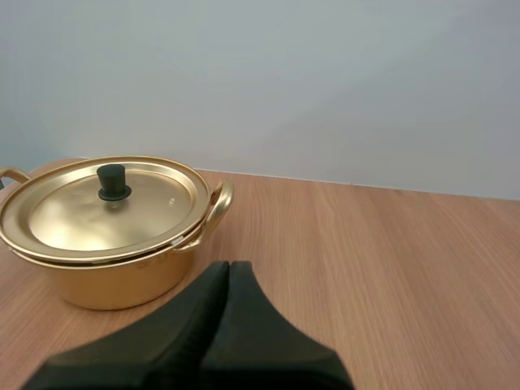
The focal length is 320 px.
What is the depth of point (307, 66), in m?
0.414
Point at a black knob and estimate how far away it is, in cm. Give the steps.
Pixel: (114, 182)
Edges: (112, 164), (115, 201)
Apparent size = sqrt((115 - 112)^2 + (201 - 164)^2) = 37 px
True size ≈ 2.9 cm
Depth = focal length * true size / apparent size = 320 * 2.9 / 37 = 25.1 cm
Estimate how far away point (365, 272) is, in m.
0.328
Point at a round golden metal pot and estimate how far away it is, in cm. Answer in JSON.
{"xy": [114, 280], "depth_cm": 22.8}
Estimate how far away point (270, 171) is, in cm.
49.9
